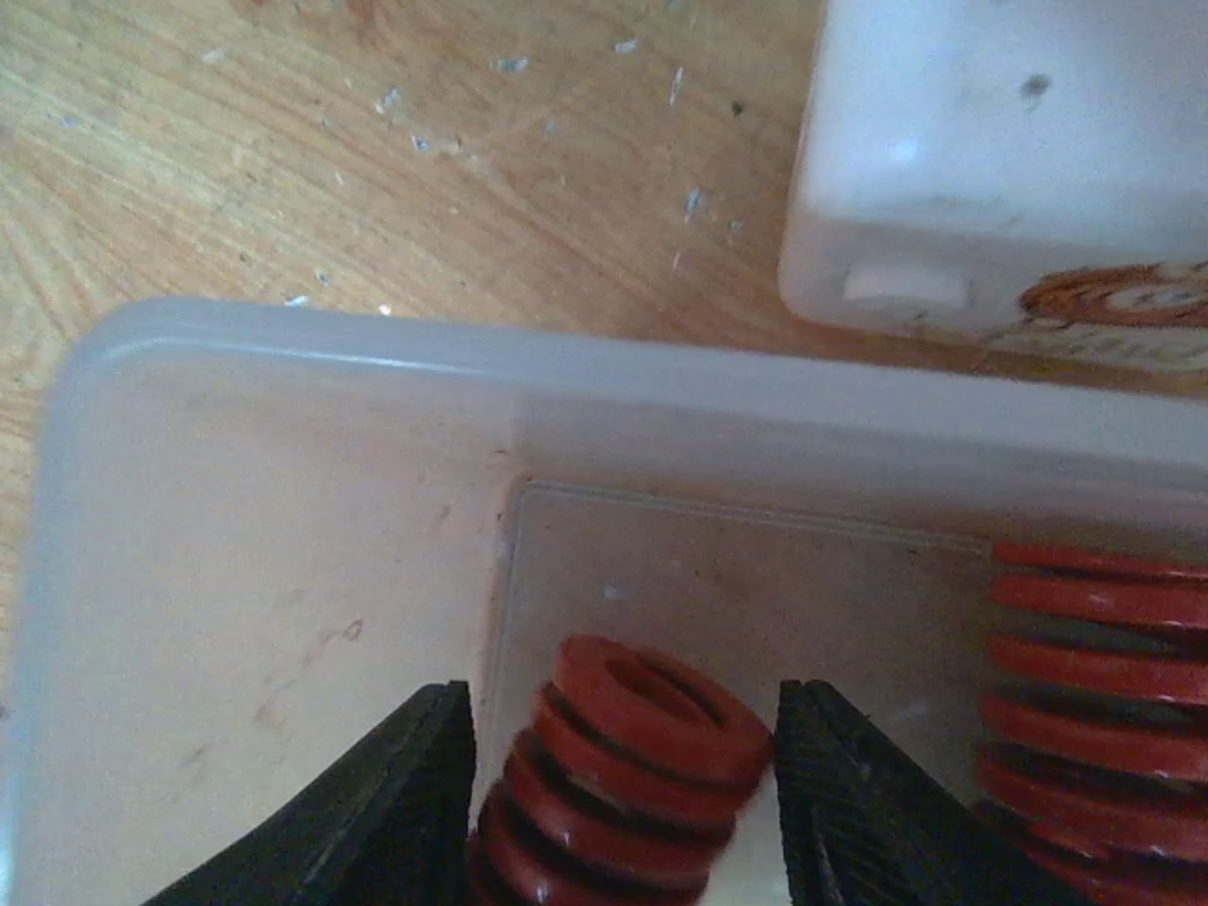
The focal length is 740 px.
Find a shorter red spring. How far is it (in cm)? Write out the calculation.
Position in the image: (635, 769)
Edge pixels: (512, 750), (719, 851)
Size in pixels = √((719 - 512)² + (851 - 750)²) = 230 px
True size ≈ 2.7 cm
Distance from the camera = focal length × true size / size in pixels = 740 × 2.7 / 230 = 8.7 cm
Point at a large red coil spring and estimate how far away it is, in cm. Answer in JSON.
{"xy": [1091, 769], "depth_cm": 8.3}
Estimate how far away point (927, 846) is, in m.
0.06
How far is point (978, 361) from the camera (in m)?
0.10
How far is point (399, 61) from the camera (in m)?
0.12
